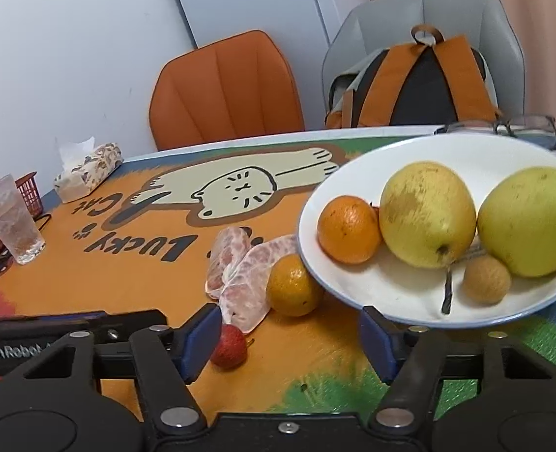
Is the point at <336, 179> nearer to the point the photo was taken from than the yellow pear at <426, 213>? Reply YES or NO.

NO.

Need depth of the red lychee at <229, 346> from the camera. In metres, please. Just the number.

0.203

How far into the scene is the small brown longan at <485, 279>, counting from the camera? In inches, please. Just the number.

6.7

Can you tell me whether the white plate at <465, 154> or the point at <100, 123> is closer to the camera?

white plate at <465, 154>

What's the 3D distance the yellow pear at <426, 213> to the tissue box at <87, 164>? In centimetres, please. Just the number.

63.9

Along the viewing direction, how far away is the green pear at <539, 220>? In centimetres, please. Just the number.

14.9

